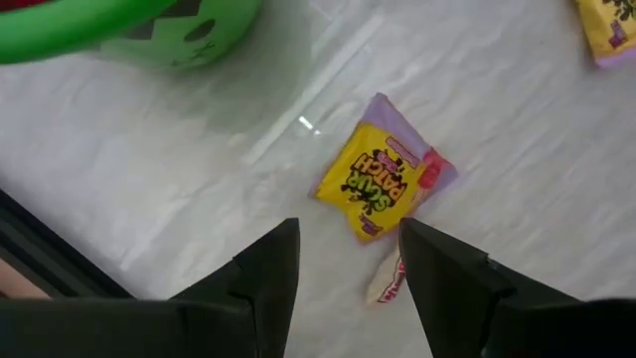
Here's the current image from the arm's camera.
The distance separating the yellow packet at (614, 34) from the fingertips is 21.8 cm.
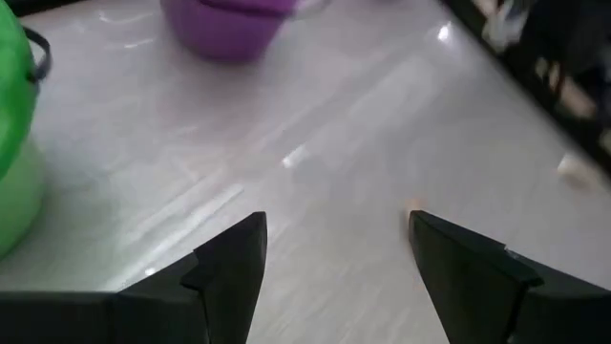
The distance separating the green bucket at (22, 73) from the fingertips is 13.1 cm.
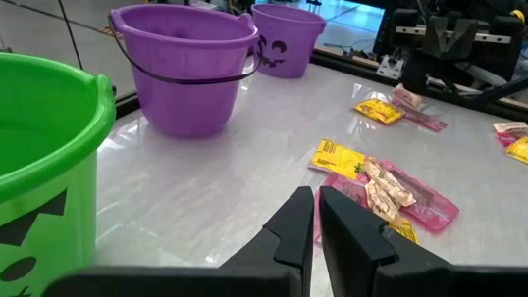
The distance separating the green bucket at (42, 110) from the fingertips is 22.8 cm.
